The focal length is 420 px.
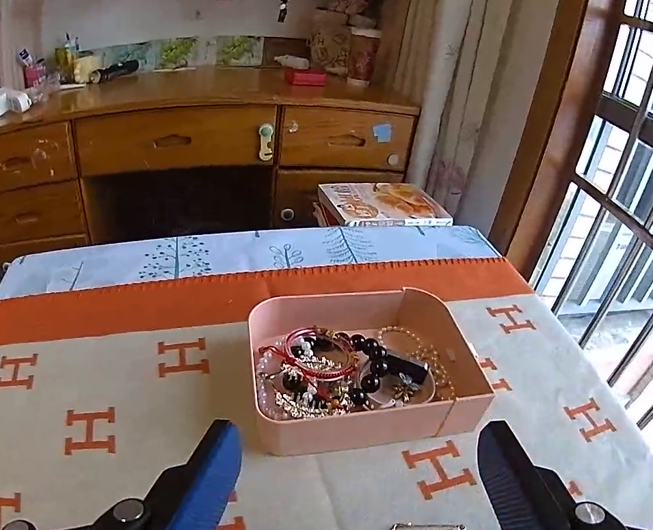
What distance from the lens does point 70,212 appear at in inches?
37.03

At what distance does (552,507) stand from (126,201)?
4.217 feet

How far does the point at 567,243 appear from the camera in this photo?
951mm

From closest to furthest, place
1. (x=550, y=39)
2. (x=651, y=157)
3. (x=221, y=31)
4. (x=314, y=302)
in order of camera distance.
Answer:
(x=314, y=302) < (x=651, y=157) < (x=550, y=39) < (x=221, y=31)

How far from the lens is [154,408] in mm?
306

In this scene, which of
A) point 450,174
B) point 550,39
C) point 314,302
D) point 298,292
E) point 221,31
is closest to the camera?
point 314,302

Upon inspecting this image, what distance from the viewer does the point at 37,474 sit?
0.776 feet

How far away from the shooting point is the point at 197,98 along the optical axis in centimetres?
87.9

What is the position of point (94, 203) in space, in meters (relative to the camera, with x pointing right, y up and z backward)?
(-0.609, 0.177, -0.980)

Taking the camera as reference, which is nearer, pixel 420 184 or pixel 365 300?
pixel 365 300

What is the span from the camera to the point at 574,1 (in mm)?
614

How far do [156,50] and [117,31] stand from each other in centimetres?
16.4

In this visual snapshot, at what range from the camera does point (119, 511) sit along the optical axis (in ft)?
0.218

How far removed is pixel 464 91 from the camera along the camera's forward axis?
36.89 inches

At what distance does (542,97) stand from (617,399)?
0.668 metres

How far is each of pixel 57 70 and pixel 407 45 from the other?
1.077 m

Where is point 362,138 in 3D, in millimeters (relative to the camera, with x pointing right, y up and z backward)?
(85, 313, -1004)

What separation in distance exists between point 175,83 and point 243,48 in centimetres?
38.0

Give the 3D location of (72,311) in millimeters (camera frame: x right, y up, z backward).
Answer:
(-269, -40, -384)

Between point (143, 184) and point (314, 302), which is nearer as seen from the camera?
point (314, 302)

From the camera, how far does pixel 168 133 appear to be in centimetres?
90.2

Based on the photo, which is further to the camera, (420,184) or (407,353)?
(420,184)

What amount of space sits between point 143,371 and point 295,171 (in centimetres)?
76.5
